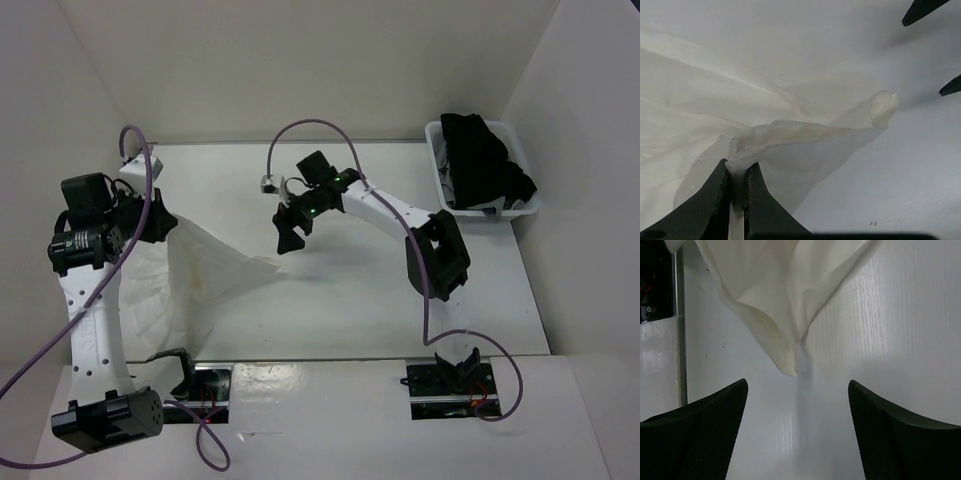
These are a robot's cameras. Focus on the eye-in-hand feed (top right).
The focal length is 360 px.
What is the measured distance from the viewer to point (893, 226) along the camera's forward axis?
1.476ft

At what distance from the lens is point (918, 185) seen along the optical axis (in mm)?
462

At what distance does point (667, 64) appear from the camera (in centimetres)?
40.6

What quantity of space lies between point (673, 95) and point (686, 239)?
364 millimetres

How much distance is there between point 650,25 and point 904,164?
0.354m

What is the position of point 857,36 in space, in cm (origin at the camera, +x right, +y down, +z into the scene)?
(7.1, -10.6, 46.4)

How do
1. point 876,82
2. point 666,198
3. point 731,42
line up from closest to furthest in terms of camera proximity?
point 666,198 < point 731,42 < point 876,82

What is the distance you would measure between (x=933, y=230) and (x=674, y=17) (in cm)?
41.3

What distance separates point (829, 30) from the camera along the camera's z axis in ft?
1.499

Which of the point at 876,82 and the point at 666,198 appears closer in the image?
the point at 666,198

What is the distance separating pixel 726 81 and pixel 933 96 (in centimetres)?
26.3

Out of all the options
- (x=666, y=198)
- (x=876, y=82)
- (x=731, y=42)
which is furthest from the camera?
(x=876, y=82)

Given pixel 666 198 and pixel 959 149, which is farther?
pixel 959 149

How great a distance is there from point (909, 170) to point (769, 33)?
0.802 feet

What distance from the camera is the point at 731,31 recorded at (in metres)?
0.428

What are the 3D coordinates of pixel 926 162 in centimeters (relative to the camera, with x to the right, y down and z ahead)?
(15.7, 5.4, 46.7)

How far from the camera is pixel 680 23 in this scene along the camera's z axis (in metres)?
0.415

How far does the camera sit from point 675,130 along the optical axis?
1.314 ft

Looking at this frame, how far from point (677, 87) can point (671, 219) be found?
349 millimetres

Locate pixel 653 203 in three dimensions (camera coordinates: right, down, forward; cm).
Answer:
(-16.8, 9.6, 38.6)

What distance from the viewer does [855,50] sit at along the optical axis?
0.461 meters

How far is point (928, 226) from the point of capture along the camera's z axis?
461mm

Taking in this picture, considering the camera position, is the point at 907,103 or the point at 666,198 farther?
the point at 907,103
